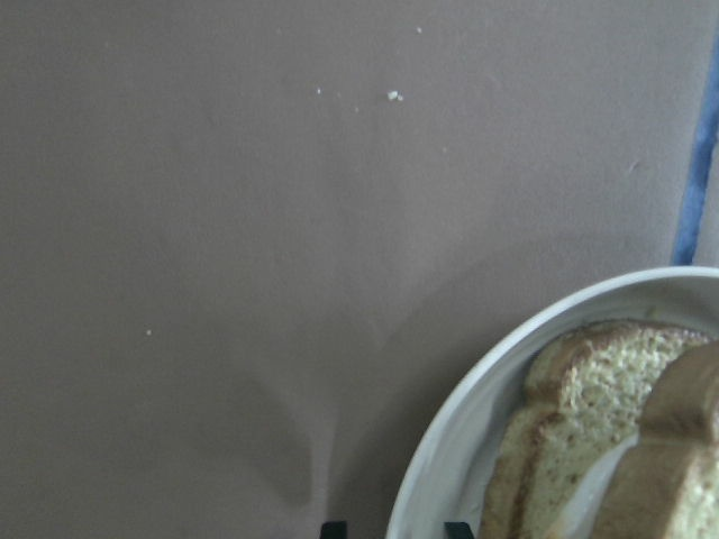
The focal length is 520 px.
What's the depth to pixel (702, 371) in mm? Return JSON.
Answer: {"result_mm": 129}
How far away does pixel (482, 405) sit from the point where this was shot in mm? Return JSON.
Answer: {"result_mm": 166}
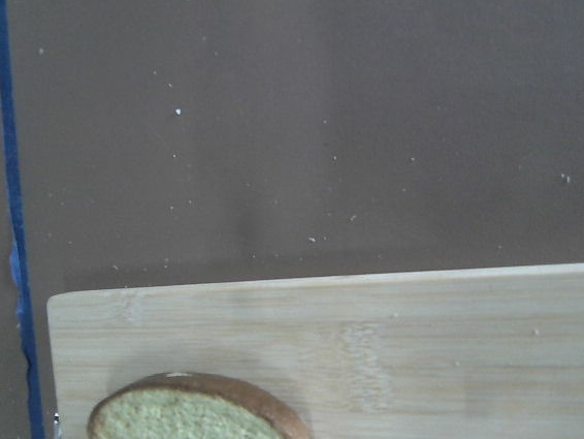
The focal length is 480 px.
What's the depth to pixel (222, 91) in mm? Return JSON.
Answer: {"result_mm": 233}
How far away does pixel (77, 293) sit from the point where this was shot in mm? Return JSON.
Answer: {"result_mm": 248}
